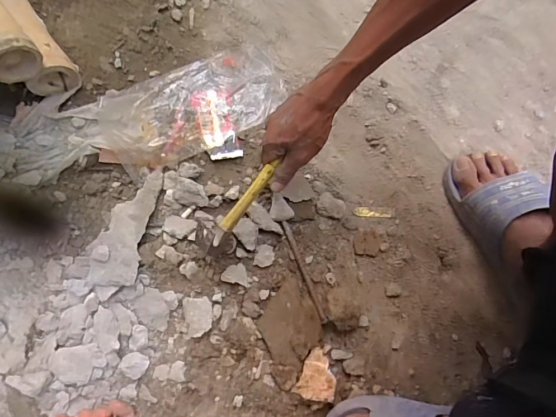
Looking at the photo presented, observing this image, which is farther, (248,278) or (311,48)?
(311,48)

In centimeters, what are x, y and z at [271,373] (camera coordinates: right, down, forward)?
(-1.0, 23.2, 54.4)

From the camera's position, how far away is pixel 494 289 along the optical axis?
1.833ft

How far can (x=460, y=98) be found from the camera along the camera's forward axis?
625 mm

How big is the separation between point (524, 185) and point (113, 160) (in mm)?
609

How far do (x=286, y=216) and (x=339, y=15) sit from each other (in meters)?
0.35

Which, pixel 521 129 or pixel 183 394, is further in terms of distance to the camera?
pixel 521 129

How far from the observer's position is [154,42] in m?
0.65

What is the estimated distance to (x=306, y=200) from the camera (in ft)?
1.91

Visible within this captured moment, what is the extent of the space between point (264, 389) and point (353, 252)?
23.2 centimetres

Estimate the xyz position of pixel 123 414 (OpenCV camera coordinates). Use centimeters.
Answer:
(-16.0, 21.4, 40.3)

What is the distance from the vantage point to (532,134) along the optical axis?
0.62 metres

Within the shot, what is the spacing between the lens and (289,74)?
63.6 centimetres

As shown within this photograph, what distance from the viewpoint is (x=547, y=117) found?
626 millimetres

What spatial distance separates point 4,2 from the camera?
563 millimetres

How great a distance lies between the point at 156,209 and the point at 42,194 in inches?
6.45

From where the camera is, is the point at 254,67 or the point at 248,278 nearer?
the point at 248,278

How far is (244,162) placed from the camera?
2.004 ft

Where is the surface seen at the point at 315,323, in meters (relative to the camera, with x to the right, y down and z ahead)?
(0.053, 0.162, 0.548)

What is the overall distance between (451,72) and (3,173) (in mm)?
705

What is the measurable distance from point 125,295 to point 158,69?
14.47 inches
